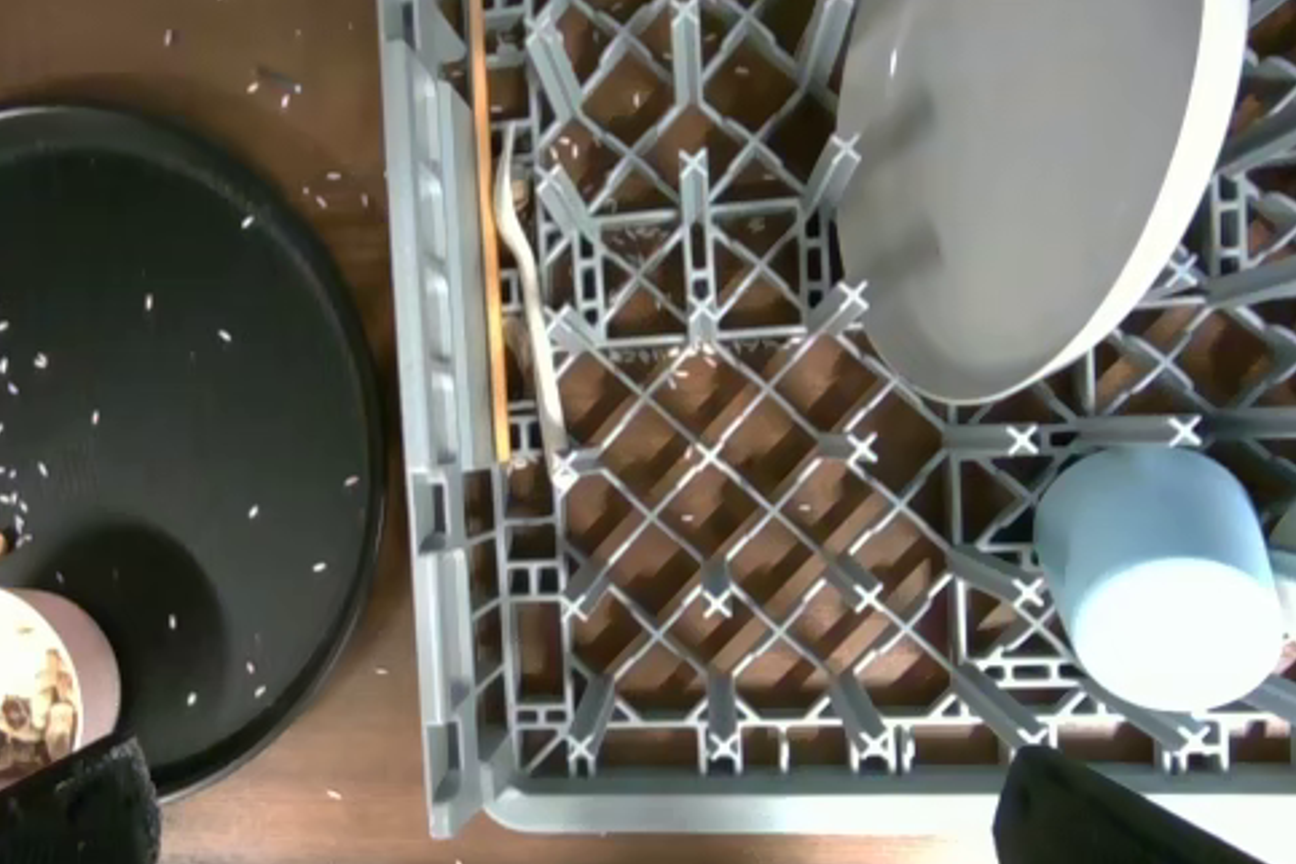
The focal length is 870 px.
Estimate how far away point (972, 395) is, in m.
0.286
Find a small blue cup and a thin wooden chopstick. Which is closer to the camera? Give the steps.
Small blue cup: at (1155, 570), depth ~ 28.1 cm
Thin wooden chopstick: at (492, 256), depth ~ 39.4 cm
Depths: 28.1 < 39.4
Closer: small blue cup
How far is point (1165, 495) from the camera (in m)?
0.308
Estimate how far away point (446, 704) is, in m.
0.336
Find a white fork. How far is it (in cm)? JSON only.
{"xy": [546, 379], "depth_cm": 39.6}
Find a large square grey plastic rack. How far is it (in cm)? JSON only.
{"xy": [733, 497], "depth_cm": 40.4}
